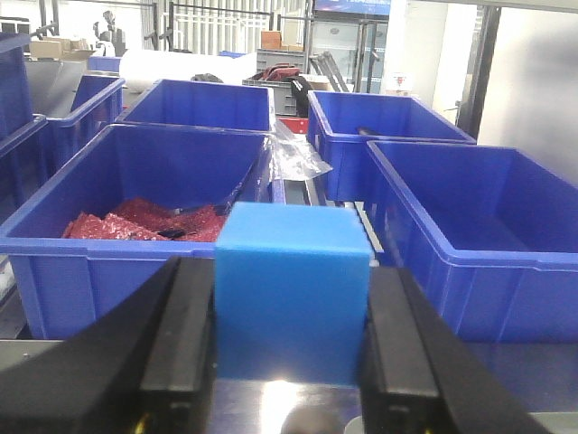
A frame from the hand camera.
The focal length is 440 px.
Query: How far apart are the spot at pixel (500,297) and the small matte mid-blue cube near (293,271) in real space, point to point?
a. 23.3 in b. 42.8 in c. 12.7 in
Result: a. 23.3 in
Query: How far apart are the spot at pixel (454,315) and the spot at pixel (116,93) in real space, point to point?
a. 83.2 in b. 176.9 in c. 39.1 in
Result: c. 39.1 in
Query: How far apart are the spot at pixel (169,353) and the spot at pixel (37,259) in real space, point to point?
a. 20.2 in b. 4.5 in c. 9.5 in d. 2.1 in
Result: a. 20.2 in
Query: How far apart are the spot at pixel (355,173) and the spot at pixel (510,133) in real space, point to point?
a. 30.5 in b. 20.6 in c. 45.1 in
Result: b. 20.6 in
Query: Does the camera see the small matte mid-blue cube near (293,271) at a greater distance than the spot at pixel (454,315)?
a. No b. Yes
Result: a. No
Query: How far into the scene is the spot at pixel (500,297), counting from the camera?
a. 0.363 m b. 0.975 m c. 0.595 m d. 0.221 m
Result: c. 0.595 m
